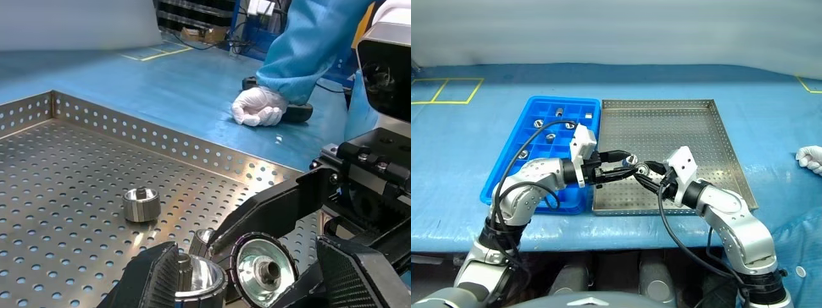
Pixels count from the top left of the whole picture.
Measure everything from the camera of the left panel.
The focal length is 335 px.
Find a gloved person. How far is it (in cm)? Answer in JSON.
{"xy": [260, 106], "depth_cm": 69.0}
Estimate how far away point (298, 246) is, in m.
0.348
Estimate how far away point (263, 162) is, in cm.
43.5
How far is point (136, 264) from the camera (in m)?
0.083
